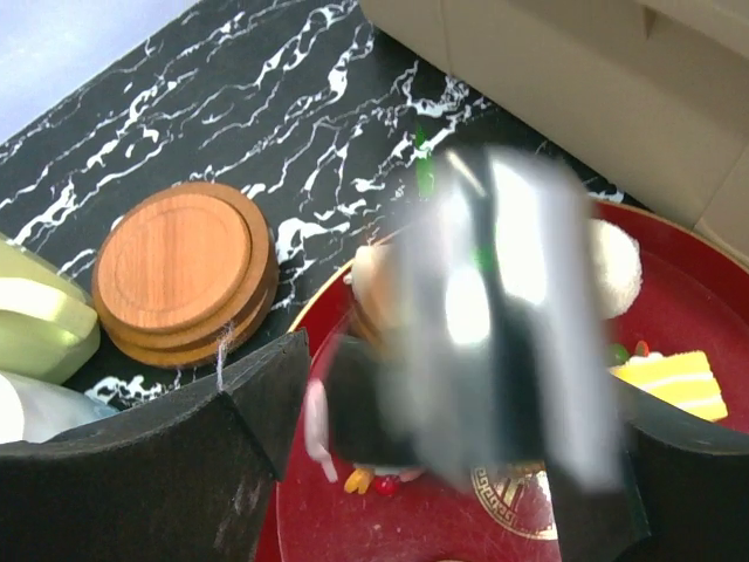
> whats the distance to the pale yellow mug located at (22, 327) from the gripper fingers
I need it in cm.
23.4 cm
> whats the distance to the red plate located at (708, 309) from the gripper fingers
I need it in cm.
20.9 cm
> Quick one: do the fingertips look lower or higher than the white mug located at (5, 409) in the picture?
higher
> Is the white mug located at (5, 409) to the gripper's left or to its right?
left
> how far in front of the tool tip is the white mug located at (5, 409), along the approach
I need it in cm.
1.8 cm
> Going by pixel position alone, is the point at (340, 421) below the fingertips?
yes
